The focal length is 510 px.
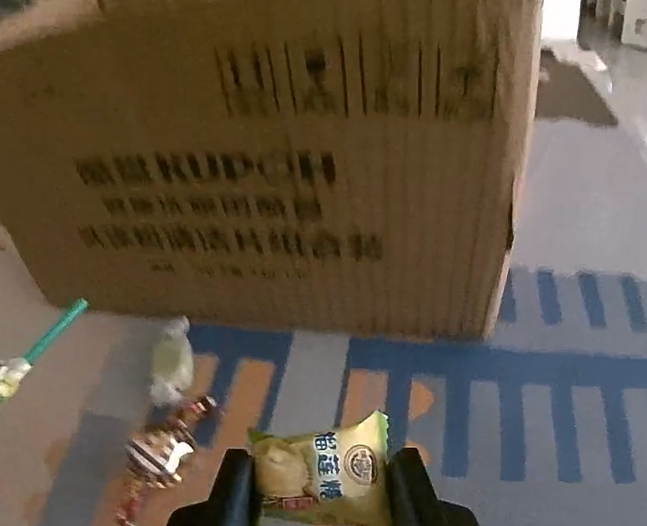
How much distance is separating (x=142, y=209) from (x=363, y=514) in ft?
0.471

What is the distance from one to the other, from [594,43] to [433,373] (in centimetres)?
339.8

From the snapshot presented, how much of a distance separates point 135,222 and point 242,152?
0.207ft

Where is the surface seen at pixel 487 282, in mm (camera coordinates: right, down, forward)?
(62, 6, 189)

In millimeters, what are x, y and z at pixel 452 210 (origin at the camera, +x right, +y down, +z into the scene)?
(43, -18, 169)

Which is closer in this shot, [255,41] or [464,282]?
[255,41]

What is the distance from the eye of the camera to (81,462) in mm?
190

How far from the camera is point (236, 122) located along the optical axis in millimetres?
160

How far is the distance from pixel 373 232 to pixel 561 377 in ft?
0.340

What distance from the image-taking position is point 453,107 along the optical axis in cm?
14.3

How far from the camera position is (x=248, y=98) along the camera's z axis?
154mm

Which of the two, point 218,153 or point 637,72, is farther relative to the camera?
point 637,72

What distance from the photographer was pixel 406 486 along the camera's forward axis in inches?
3.80

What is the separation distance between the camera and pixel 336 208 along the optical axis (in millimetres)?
178

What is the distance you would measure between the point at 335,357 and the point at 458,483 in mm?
77

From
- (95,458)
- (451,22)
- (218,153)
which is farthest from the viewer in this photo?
(95,458)

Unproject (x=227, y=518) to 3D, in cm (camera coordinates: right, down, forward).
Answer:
(-1.8, 4.7, 8.5)

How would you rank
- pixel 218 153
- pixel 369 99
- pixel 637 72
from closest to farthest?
1. pixel 369 99
2. pixel 218 153
3. pixel 637 72

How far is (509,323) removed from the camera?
0.737ft

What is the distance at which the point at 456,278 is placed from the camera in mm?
191

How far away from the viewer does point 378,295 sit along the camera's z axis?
206 millimetres

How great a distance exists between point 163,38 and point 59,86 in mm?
48

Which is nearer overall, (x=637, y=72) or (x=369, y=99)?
(x=369, y=99)
